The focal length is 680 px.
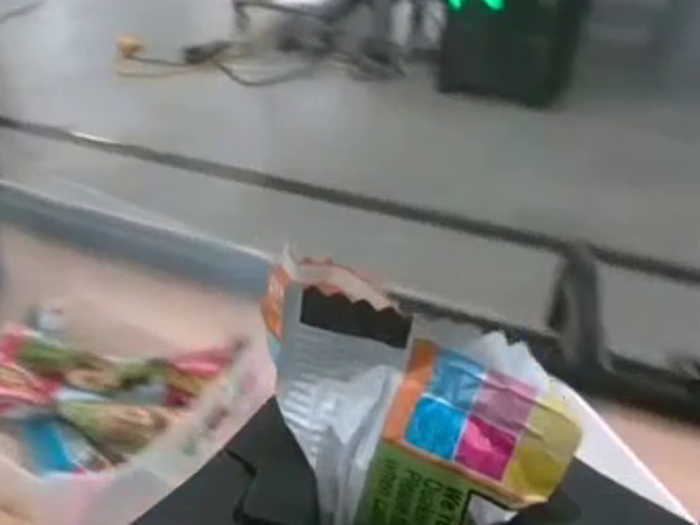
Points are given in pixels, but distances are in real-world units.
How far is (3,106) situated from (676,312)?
2.660m

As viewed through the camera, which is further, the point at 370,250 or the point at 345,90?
the point at 345,90

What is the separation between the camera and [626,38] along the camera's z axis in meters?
3.216

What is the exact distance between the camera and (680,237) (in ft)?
6.843

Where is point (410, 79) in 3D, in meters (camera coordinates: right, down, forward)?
(0.263, -0.818, 3.068)

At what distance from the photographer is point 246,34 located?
135.33 inches

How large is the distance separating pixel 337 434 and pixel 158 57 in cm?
346.0

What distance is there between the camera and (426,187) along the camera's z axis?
2.317 metres

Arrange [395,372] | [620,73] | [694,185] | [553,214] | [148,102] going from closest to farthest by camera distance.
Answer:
[395,372] < [553,214] < [694,185] < [148,102] < [620,73]

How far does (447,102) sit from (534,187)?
2.340 ft

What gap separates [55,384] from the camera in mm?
311

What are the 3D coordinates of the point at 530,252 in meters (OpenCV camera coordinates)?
(0.524, -0.030, 2.021)

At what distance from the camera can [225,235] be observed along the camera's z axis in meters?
2.083

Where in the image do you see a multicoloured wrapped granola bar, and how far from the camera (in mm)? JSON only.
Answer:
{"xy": [435, 449], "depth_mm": 70}

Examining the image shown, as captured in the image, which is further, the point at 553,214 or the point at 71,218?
the point at 553,214

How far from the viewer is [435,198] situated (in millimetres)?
2254

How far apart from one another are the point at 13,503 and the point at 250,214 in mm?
1890

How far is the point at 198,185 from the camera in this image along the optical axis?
2.312 meters
